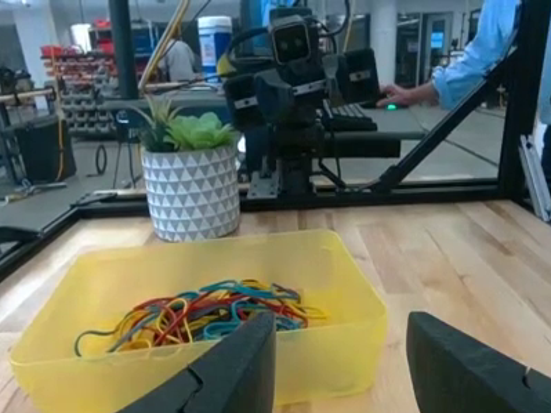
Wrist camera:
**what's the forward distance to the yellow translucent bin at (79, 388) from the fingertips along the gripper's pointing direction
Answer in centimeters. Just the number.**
12.4

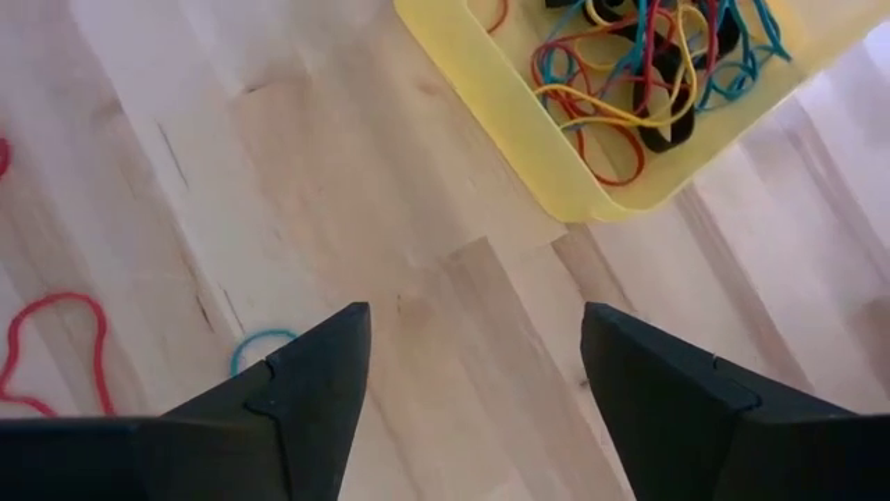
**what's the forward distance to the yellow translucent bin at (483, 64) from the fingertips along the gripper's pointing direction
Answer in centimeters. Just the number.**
12.5

